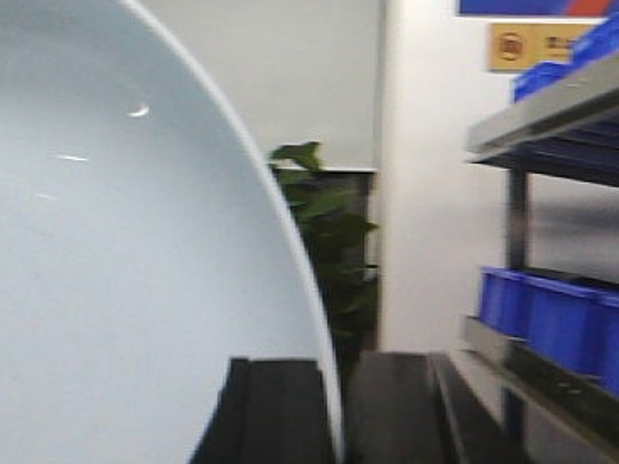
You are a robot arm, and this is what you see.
the spot at pixel (x=115, y=105) distance from the plate at (x=12, y=316): 45 millimeters
depth at the plate at (x=12, y=316): 165 millimeters
the spot at pixel (x=454, y=442) z distance from camera: 93 millimeters
depth reading for the spot at pixel (x=102, y=100): 164 millimeters
nearer item, the spot at pixel (x=166, y=179) vs the spot at pixel (x=292, y=417): the spot at pixel (x=292, y=417)
